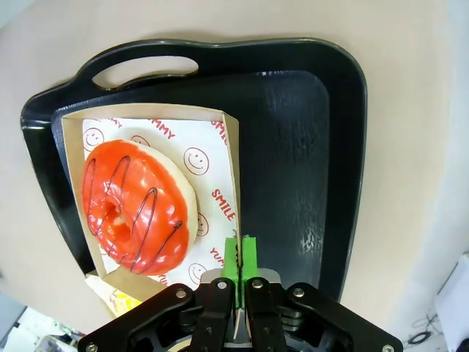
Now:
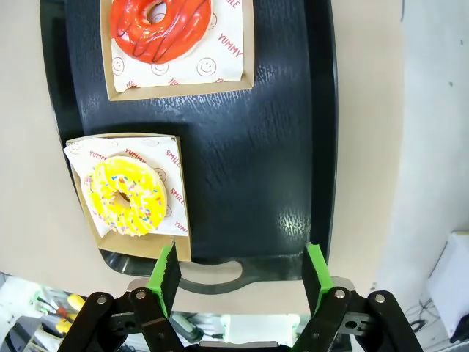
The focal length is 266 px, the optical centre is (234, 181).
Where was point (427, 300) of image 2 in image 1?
[433, 314]
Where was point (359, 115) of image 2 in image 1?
[366, 270]
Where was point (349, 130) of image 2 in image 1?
[354, 281]
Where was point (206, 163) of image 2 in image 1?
hidden
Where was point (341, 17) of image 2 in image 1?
[369, 186]
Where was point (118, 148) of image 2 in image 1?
hidden
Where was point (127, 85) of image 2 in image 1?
hidden
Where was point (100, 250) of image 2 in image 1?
hidden
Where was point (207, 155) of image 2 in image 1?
hidden
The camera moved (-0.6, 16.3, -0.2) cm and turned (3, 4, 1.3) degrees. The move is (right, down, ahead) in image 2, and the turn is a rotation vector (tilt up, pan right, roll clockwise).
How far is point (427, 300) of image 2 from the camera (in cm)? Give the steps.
Same point in image 1: (433, 314)
Lens distortion: too large to triangulate
Estimated depth: about 151.1 cm
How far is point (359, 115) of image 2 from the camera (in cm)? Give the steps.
Same point in image 1: (366, 270)
Lens distortion: too large to triangulate
Estimated depth: about 23.7 cm
